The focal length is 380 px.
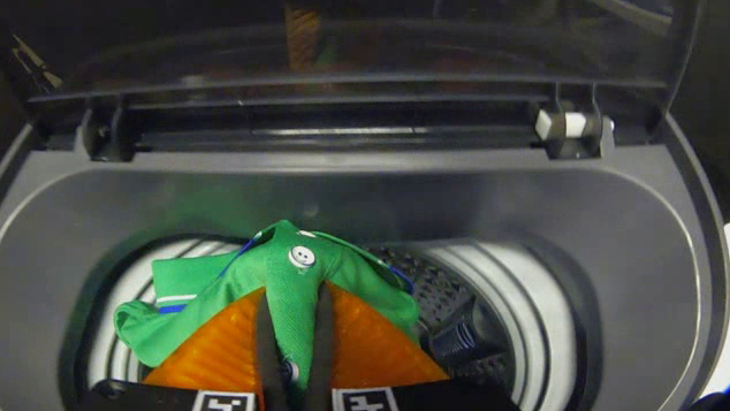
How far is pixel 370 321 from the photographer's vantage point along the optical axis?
119 millimetres

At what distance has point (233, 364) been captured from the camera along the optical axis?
0.091 m

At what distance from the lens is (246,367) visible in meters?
0.091

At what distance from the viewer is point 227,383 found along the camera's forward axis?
0.272ft

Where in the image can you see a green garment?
(240,280)

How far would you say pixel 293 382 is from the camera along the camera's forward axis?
94 millimetres

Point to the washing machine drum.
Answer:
[527,324]

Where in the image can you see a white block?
(572, 123)

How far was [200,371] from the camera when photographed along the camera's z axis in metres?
0.086

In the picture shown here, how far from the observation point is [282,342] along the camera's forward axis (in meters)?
0.107

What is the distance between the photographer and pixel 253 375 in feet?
0.290

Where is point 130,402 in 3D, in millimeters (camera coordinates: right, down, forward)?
(-46, 53, 60)
